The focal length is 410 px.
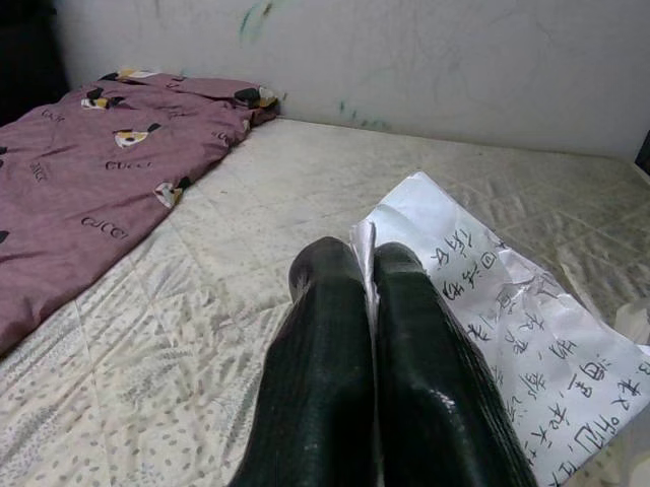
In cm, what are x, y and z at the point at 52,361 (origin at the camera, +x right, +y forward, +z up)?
(-34.8, 53.5, -15.5)

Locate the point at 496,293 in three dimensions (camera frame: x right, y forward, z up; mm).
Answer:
(50, 120, -15)

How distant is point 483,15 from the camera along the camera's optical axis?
41.37 inches

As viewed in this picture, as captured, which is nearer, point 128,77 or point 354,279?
point 354,279

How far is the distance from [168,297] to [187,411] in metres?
0.206

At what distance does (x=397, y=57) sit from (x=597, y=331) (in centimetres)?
117.7

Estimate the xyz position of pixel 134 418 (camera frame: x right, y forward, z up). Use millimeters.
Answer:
(-216, 475, -203)

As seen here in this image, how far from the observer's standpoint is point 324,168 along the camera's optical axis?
1.023 metres

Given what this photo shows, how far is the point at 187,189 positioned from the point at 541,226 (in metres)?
0.757

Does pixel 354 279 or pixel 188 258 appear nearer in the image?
pixel 354 279

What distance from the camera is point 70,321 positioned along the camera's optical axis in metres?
0.592

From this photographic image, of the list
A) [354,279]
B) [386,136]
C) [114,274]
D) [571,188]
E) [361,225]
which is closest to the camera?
[354,279]

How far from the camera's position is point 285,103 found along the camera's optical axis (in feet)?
4.271

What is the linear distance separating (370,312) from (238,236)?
0.722 metres

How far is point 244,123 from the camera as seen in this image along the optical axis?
1.165m

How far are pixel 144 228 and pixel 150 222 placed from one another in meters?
0.022

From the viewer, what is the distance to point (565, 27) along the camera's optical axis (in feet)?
3.335

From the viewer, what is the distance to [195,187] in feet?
3.026

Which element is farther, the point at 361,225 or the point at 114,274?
the point at 114,274

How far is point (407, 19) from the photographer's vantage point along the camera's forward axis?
1.100 metres

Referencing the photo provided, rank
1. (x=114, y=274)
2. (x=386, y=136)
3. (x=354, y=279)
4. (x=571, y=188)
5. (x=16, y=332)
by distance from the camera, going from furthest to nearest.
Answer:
1. (x=386, y=136)
2. (x=571, y=188)
3. (x=114, y=274)
4. (x=16, y=332)
5. (x=354, y=279)

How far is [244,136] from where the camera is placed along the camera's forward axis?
114.8cm

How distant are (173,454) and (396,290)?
0.462 meters
